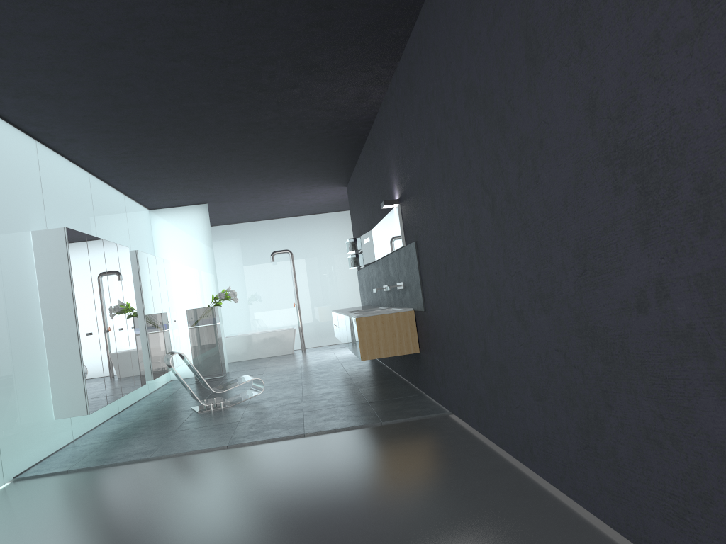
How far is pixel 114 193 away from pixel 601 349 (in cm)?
1003

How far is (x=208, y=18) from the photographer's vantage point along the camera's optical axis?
524 centimetres

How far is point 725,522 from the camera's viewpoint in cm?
226

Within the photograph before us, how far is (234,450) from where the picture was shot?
6.19 meters

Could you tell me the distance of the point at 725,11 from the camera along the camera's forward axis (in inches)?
76.2

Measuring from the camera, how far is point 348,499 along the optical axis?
4249 millimetres

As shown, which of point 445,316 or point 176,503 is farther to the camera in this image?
point 445,316

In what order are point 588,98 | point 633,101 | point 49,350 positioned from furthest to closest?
point 49,350 → point 588,98 → point 633,101

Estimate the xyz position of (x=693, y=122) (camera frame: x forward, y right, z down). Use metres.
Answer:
(2.15, 1.13, -0.56)

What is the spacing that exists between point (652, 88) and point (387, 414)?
5.07m

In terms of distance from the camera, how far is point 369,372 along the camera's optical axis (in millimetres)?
10734

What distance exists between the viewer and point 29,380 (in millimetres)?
6775

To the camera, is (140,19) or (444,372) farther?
(444,372)

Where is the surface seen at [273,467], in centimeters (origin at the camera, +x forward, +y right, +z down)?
(532, -76, 154)

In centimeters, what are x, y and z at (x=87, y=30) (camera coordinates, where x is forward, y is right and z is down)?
(517, -227, -210)

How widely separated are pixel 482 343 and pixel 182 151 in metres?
6.12

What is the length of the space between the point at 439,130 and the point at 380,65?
1776mm

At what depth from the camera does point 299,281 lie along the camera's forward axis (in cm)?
1789

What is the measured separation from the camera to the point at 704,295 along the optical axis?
2214mm

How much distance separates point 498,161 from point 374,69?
10.9ft

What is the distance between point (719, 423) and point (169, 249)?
1289 centimetres

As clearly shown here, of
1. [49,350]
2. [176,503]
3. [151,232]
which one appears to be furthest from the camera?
[151,232]

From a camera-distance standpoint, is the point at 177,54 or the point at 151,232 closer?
the point at 177,54
